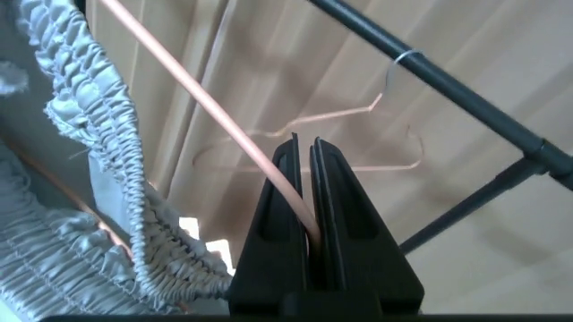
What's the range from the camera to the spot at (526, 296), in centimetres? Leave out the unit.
69.8
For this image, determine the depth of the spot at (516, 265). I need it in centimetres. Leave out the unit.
67.5
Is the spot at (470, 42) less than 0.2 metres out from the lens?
nope
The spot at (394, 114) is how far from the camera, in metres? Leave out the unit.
0.579
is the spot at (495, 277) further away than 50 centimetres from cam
yep
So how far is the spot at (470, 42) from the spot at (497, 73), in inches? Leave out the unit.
2.8
